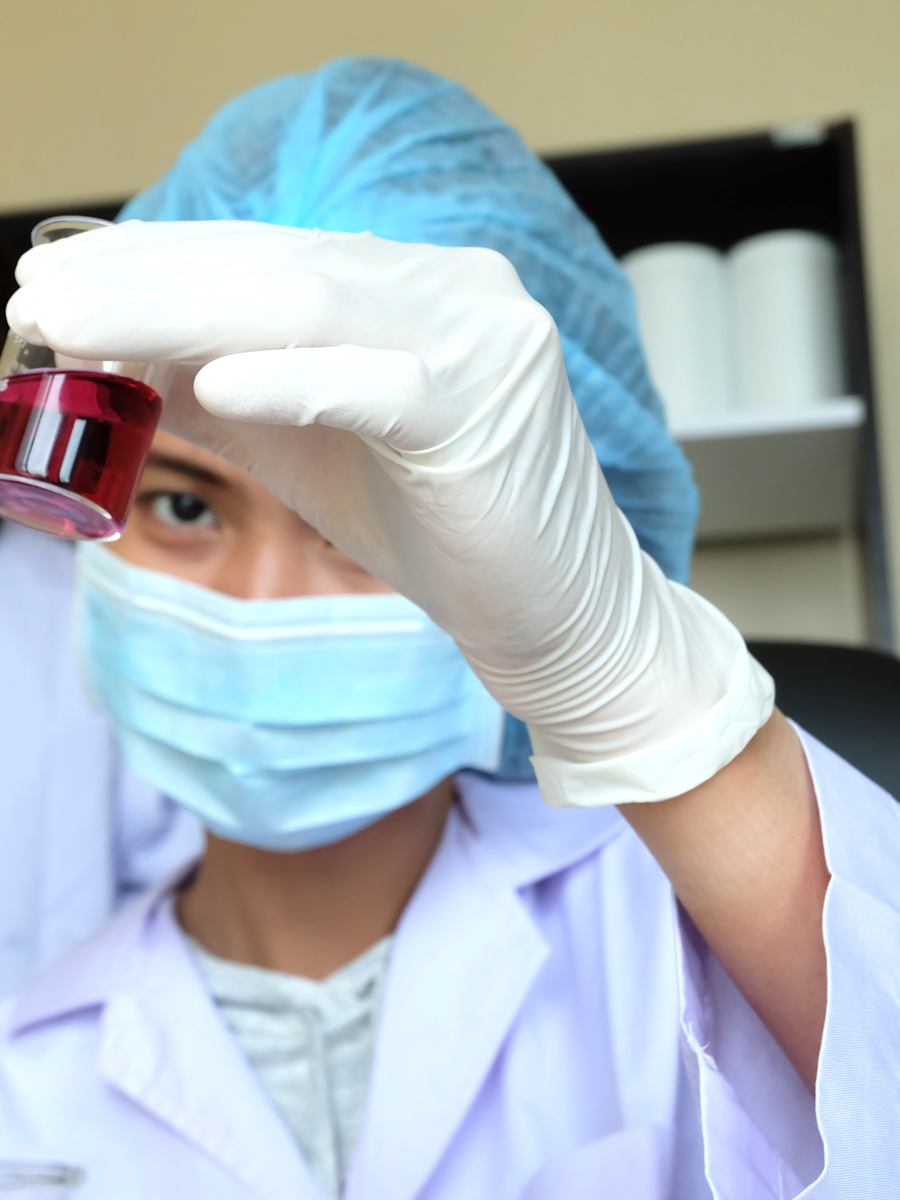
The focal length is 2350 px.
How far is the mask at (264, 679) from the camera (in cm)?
82.0
